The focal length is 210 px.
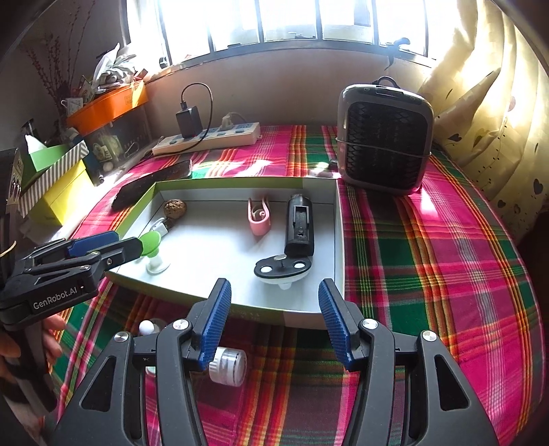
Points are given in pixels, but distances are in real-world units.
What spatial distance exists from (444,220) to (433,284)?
0.109m

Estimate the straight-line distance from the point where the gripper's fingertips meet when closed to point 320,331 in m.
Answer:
0.054

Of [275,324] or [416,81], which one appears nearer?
[275,324]

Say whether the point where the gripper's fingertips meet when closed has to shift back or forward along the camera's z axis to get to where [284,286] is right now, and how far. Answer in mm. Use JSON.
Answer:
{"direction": "forward", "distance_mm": 38}

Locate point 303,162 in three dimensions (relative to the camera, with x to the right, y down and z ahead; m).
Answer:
(0.049, -0.107, 0.322)

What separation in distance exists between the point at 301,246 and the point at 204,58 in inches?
21.99

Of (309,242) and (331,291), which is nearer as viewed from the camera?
(331,291)

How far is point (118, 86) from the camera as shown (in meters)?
0.331

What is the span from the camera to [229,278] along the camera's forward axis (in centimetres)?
18.4

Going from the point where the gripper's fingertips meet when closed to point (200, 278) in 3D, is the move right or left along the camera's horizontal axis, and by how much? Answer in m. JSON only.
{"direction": "left", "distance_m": 0.068}

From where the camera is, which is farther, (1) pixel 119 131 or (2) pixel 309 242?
(1) pixel 119 131

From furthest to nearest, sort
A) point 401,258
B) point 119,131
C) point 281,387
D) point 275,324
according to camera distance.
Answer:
1. point 119,131
2. point 401,258
3. point 275,324
4. point 281,387

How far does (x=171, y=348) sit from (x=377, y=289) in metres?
0.160

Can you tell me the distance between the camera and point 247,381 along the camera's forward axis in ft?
0.396

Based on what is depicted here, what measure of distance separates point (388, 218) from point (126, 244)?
26.1 cm

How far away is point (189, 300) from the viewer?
0.145 m

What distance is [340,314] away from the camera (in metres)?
0.084

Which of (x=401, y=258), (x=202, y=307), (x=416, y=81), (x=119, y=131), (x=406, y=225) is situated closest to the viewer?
(x=202, y=307)

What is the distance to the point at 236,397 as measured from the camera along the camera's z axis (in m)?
0.112

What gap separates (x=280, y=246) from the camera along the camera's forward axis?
7.98 inches

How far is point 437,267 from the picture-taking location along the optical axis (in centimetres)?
16.2

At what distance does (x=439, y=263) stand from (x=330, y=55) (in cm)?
47.6

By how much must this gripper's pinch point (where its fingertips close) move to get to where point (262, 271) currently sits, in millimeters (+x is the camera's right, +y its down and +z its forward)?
(-9, -4, 31)

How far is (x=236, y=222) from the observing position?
0.760ft

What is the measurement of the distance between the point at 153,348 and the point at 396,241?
0.722 ft

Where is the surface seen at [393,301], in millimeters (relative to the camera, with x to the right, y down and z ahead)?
(101, 60, 149)

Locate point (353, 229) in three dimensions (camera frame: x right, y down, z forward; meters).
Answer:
(0.084, 0.000, 0.211)
